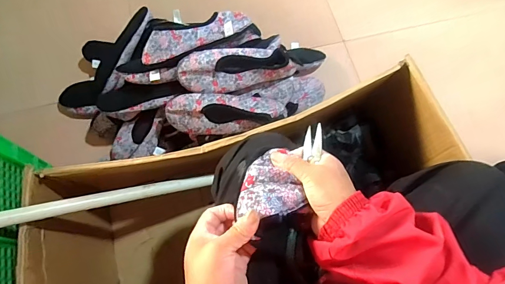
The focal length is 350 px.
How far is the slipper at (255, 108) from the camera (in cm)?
76.1
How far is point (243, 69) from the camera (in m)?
0.720
